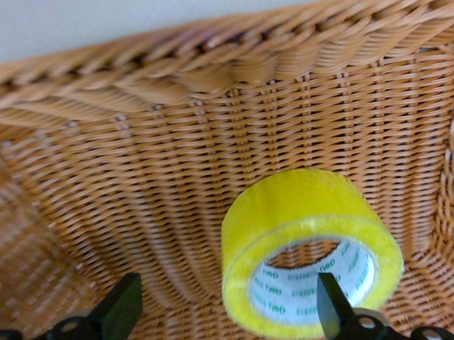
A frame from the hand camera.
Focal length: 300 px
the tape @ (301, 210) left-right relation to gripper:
right
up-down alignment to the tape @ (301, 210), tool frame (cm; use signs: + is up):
4
